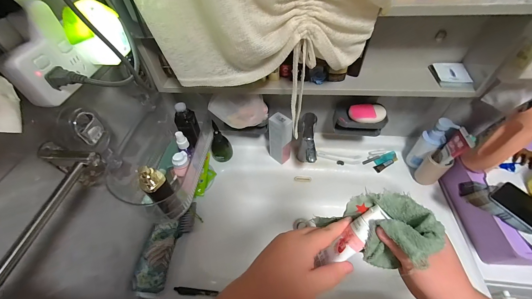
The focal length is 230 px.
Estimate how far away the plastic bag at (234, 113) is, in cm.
58.9
